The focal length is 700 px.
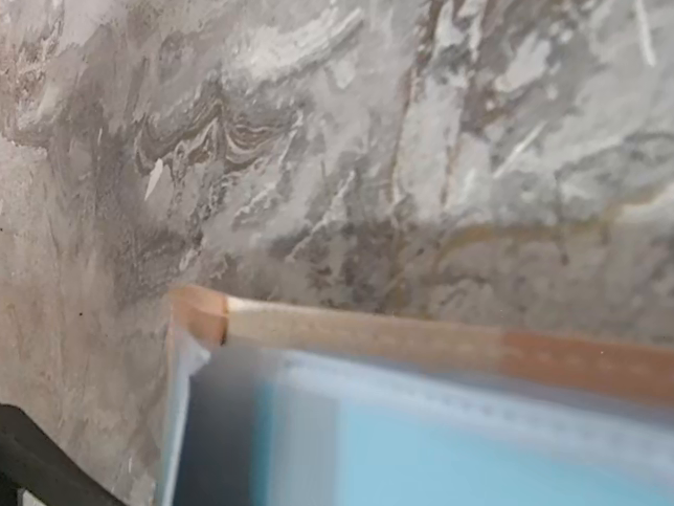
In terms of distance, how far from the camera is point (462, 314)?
11.3 centimetres

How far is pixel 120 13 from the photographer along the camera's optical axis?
0.867ft

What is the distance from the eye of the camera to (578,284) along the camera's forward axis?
100 millimetres

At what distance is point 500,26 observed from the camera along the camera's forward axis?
0.119m

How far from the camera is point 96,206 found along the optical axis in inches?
9.62

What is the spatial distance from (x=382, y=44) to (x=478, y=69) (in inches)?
0.96

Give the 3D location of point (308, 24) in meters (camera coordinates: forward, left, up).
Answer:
(0.159, 0.008, 0.047)

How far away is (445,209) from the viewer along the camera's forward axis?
0.119 m

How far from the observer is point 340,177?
140 mm

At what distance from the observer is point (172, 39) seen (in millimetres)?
218

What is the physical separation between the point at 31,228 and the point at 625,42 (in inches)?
10.85

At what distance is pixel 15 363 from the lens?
29.0cm

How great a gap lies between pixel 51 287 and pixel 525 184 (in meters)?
0.213

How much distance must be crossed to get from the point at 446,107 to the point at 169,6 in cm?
13.6

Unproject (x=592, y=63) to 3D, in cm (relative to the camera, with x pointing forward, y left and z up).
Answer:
(10.6, -3.0, 2.3)

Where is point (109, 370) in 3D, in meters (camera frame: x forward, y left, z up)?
(0.207, 0.070, -0.034)
